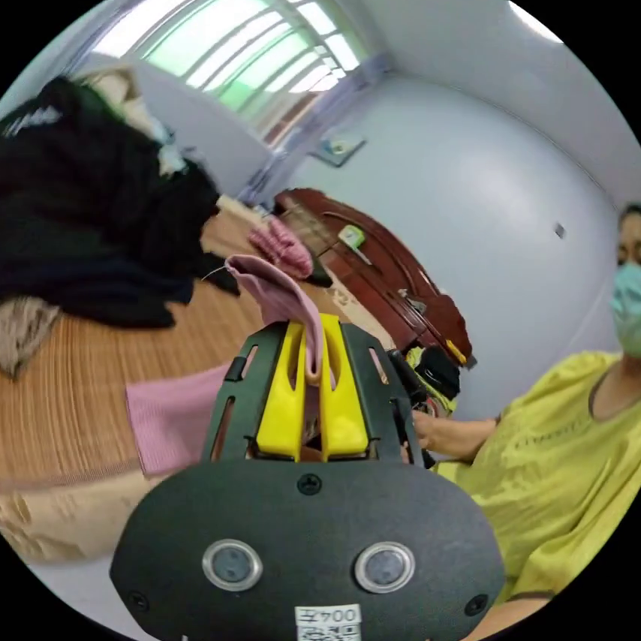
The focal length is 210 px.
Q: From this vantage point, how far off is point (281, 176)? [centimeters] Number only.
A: 324.2
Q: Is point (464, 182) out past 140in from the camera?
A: Nope
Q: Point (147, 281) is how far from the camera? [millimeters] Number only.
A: 368
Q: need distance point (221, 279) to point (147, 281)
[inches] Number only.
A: 11.8
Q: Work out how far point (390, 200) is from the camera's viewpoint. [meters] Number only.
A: 2.480
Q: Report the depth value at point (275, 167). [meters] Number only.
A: 3.042
